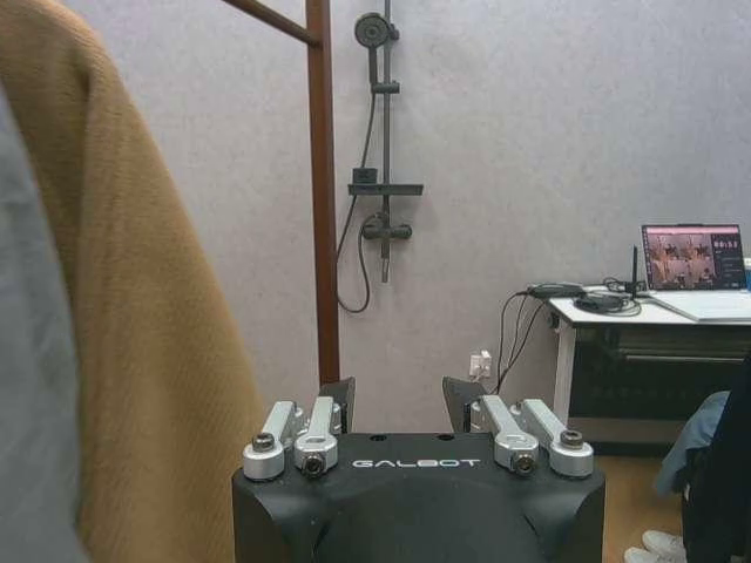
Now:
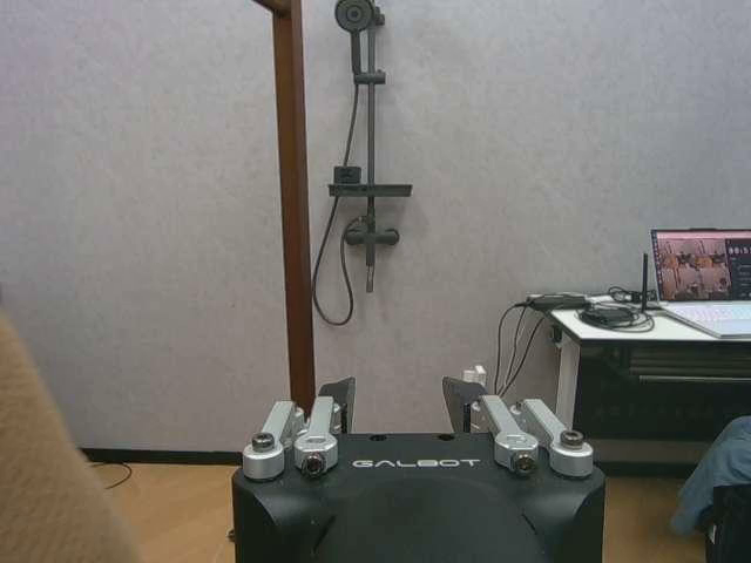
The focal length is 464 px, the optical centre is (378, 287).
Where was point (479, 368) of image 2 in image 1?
[484, 353]
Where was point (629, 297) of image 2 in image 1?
[623, 287]
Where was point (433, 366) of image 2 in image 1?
[442, 351]
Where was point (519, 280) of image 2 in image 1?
[521, 272]
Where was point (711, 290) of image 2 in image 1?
[697, 280]
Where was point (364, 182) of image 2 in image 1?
[380, 182]
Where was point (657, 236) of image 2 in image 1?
[647, 231]
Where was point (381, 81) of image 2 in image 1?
[396, 91]
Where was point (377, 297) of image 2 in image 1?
[391, 287]
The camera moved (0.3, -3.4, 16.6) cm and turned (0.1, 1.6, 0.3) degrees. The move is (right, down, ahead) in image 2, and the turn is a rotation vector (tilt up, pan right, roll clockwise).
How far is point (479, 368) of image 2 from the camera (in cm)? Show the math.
Match in image 1: (484, 353)
Lens distortion: small
Without the rotation = (484, 353) rotated by (-0.1, -1.6, -0.3) degrees = (471, 353)
Parallax in y = 353 - 368 = -15 px
Pixels from centre = 353 - 287 = 66 px
Depth = (focal length · move down - pixels from centre · move ahead) / parallax = (464 · (-3.4) - 66 · 16.6) / (-15) = (-1577.6 - 1095.6) / (-15) = -2673.2 / (-15) = 178.2 cm
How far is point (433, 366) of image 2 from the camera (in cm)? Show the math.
Match in image 1: (442, 351)
Lens distortion: small
Without the rotation = (442, 351) rotated by (-0.1, -1.6, -0.3) degrees = (429, 351)
Parallax in y = 351 - 366 = -15 px
Pixels from centre = 351 - 287 = 64 px
Depth = (focal length · move down - pixels from centre · move ahead) / parallax = (464 · (-3.4) - 64 · 16.6) / (-15) = (-1577.6 - 1062.4) / (-15) = -2640 / (-15) = 176.0 cm
